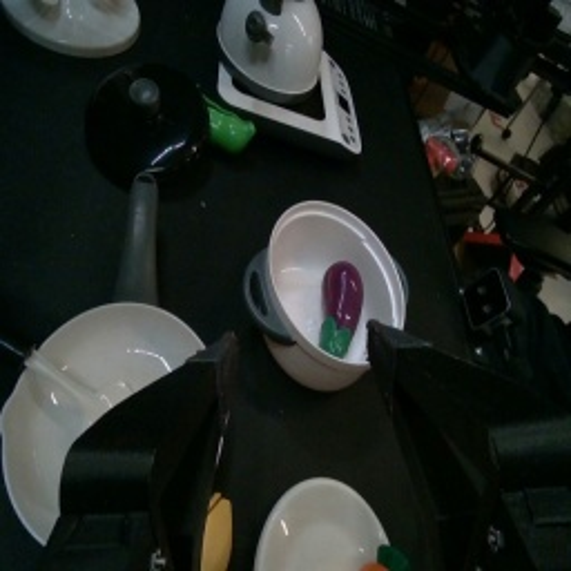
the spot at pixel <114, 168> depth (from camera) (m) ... 0.374
